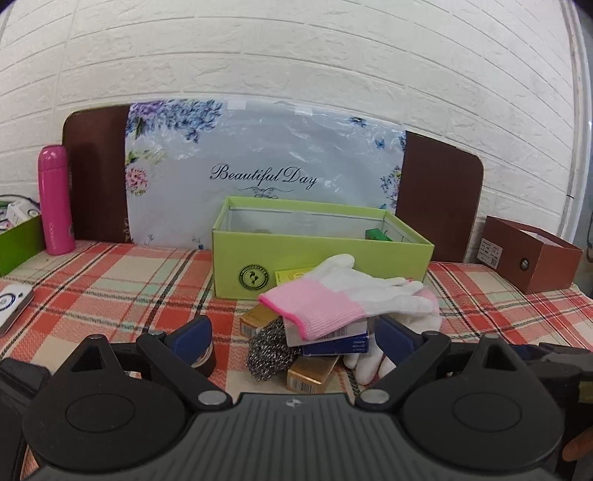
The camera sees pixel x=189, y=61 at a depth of 361 mm.
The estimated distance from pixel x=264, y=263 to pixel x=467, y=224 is 456 mm.
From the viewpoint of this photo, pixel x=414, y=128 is 442 mm away.
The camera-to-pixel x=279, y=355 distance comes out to 209 mm.
